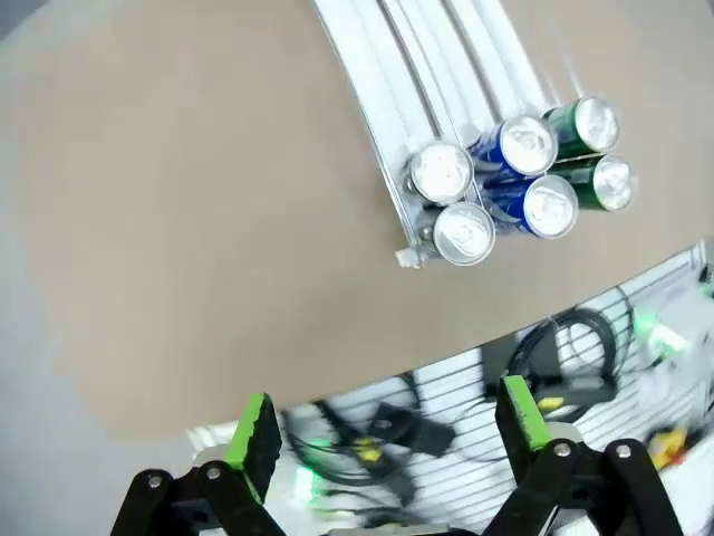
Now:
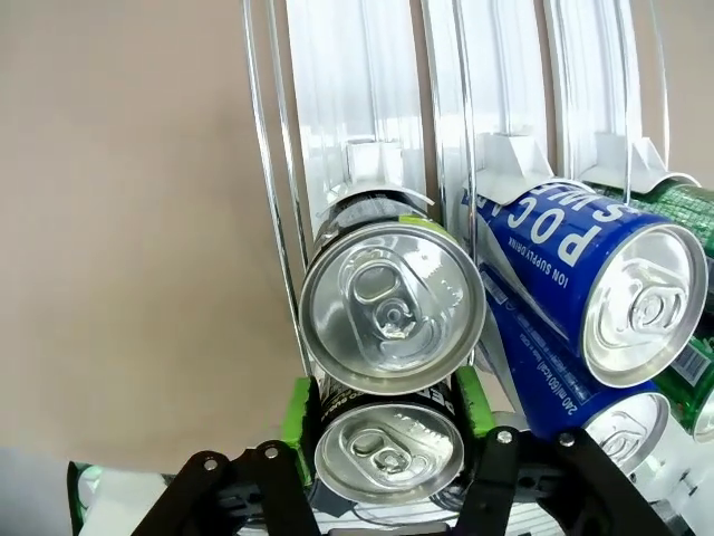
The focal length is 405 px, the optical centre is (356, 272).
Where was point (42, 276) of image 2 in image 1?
[227, 263]
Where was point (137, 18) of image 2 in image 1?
[273, 104]
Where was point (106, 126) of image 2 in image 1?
[267, 163]
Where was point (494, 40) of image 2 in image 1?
[452, 80]
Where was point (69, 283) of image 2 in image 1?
[249, 261]
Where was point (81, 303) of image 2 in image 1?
[259, 273]
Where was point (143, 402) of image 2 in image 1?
[304, 334]
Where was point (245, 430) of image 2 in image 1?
[376, 334]
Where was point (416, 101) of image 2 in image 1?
[425, 119]
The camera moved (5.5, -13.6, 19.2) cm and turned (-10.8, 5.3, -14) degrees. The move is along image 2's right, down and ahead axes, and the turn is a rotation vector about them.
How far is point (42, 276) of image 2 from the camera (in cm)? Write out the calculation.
Same point in image 1: (227, 263)
Lens distortion: too large to triangulate
Depth by eye: about 23.1 cm
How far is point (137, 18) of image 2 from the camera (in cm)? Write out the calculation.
Same point in image 1: (273, 104)
Lens distortion: too large to triangulate
Depth by eye: about 17.8 cm
